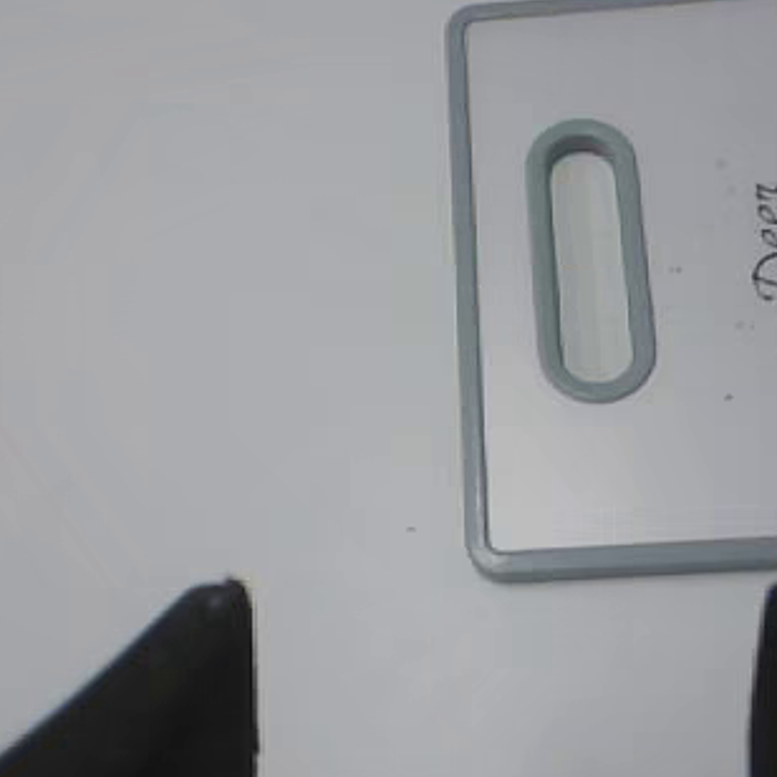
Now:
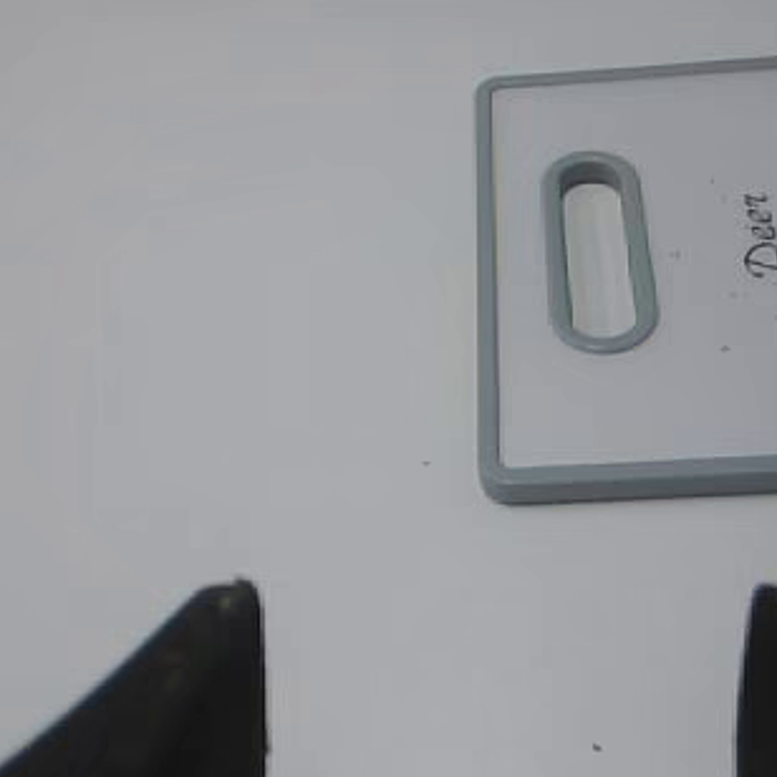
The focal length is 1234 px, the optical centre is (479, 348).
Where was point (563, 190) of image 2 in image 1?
[551, 166]
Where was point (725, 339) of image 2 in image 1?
[729, 384]
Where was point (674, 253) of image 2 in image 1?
[675, 264]
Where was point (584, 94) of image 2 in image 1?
[574, 28]
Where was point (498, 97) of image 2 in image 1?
[472, 33]
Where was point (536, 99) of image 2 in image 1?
[517, 37]
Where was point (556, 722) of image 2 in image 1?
out of view
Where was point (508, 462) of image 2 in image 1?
[495, 540]
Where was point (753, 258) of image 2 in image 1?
[762, 274]
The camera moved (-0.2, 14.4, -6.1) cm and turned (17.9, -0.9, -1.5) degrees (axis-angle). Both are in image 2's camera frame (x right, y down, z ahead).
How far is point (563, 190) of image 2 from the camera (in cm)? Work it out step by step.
Same point in image 1: (551, 166)
Lens distortion: small
Corrected for the turn = (551, 166) rotated by (-17.9, 0.9, 1.5) degrees = (571, 557)
Shift in y = 557 - 190 = 367 px
Pixels from centre = 557 - 348 = 209 px
Depth = (focal length * move down - pixels from centre * move ahead) / shift = (1234 * 14.4 - 209 * (-6.1)) / 367 = (17769.6 - (-1274.9)) / 367 = 19044.5 / 367 = 51.9 cm
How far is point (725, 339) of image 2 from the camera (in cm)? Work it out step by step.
Same point in image 1: (729, 384)
Lens distortion: small
Corrected for the turn = (729, 384) rotated by (-17.9, 0.9, 1.5) degrees = (759, 795)
Shift in y = 795 - 339 = 456 px
Pixels from centre = 795 - 348 = 447 px
Depth = (focal length * move down - pixels from centre * move ahead) / shift = (1234 * 14.4 - 447 * (-6.1)) / 456 = (17769.6 - (-2726.7)) / 456 = 20496.3 / 456 = 44.9 cm
